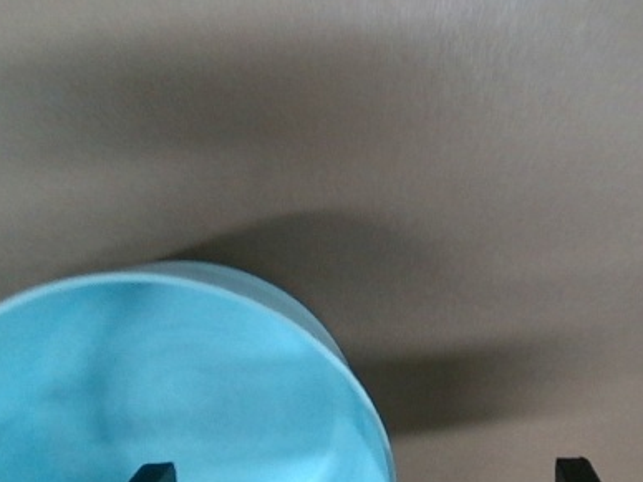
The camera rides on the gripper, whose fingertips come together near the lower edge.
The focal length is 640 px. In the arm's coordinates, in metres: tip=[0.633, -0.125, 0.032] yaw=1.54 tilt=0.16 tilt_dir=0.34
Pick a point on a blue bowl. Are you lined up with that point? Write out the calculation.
Blue bowl: pixel (91, 438)
Going straight down, the gripper lands at: (367, 432)
Error right in the image ≈ -0.086 m
Error up in the image ≈ -0.010 m
Image right, in the arm's axes = (cos(yaw), sin(yaw)) = (cos(1.54), sin(1.54)) = (0.031, 1.000)
Image up, in the arm's axes = (-sin(yaw), cos(yaw)) = (-1.000, 0.031)
Move = error right · image right + error up · image up = -0.086 · (0.031, 1.000) + (-0.010) · (-1.000, 0.031) = (0.007, -0.086) m
New position = tip + move = (0.633, -0.125) + (0.007, -0.086) = (0.640, -0.211) m
Length of the move = √(0.007² + (-0.086)²) = 0.086 m
Lined up (within 0.02 m)? 0.086 ≥ 0.02, so no
